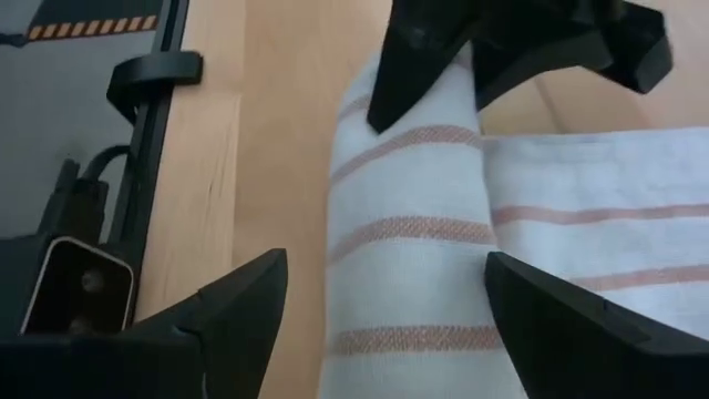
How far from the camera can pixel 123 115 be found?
0.236 meters

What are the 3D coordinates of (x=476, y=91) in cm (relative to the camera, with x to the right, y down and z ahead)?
(4.8, -4.4, 14.3)

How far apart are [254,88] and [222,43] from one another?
0.051 meters

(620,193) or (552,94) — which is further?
(552,94)

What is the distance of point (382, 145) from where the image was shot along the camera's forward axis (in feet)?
0.413

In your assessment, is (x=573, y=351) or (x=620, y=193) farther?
(x=620, y=193)

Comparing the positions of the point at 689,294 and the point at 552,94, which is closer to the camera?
the point at 689,294

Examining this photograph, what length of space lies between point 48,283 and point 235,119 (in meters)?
0.124

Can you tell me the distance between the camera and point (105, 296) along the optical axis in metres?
0.142

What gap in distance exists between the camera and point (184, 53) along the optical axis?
0.762 ft

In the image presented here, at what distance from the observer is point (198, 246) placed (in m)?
0.174

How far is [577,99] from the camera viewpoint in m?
0.209

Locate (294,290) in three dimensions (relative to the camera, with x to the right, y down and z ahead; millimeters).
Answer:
(-28, 40, 161)

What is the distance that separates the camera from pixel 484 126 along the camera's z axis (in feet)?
0.661

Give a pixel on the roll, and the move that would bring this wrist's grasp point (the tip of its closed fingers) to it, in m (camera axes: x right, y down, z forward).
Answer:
[410,244], offset (0.006, -0.006, -0.001)

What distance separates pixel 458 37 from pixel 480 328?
0.094 meters

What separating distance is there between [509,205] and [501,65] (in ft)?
0.228

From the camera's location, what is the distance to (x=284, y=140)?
0.664ft
